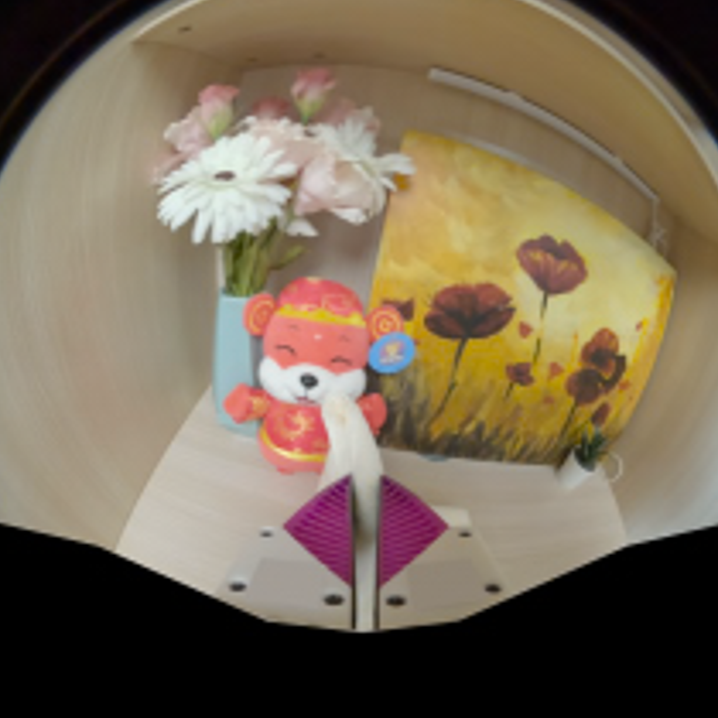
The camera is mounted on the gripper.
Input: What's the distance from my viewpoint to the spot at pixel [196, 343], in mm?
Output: 385mm
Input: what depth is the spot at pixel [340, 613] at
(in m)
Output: 0.055m
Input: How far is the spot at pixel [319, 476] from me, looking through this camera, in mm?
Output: 351mm
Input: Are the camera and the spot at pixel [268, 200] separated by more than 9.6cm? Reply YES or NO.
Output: YES
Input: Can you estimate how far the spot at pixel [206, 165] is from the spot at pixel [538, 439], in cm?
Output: 52.0cm
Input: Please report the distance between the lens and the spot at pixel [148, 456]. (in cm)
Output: 28.5cm
